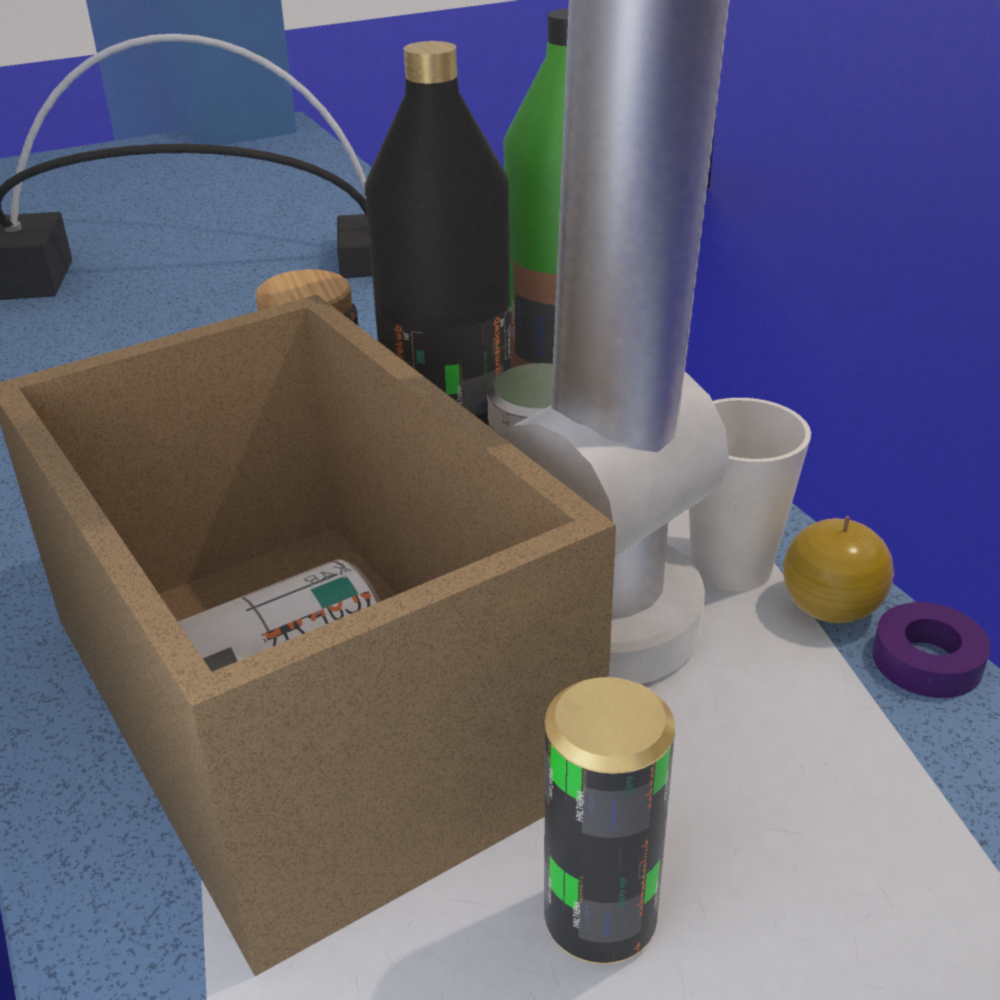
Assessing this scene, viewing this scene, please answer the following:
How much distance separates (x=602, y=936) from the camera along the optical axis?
1.691ft

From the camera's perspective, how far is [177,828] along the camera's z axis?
58.7 cm

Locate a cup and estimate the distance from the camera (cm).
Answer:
(749, 495), 69.6 cm

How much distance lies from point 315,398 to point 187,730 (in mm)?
329

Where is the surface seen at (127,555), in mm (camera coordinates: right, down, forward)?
(-163, 24, 510)

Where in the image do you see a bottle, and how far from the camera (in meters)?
(441, 236), 0.686 meters

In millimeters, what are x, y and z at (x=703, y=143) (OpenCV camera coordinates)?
(92, -161, 527)

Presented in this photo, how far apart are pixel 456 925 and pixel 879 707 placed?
274 millimetres

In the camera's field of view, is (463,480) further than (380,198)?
No

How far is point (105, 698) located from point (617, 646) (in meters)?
0.293

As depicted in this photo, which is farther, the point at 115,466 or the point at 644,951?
the point at 115,466

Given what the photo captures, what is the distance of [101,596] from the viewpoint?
53.9cm

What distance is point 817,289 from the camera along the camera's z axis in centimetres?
268.9

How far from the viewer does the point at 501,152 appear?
353.1cm

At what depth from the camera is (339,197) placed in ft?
4.438

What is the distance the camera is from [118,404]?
0.675 m

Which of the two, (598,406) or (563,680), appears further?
(598,406)

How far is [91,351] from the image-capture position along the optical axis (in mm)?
1044

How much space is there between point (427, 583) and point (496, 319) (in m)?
0.288
